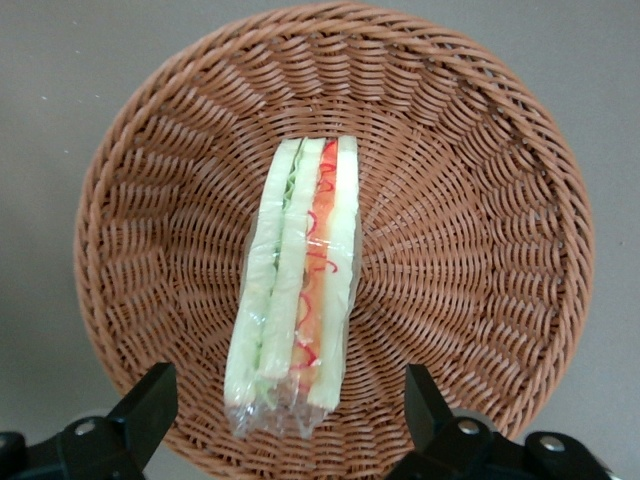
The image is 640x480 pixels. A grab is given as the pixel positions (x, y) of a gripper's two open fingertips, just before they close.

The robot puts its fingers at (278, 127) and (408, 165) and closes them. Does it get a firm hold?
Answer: No

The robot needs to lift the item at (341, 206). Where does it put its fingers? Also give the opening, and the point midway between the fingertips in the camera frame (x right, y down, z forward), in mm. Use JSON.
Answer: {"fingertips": [[221, 315], [370, 319]], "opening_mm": 69, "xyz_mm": [-13, 33, 178]}

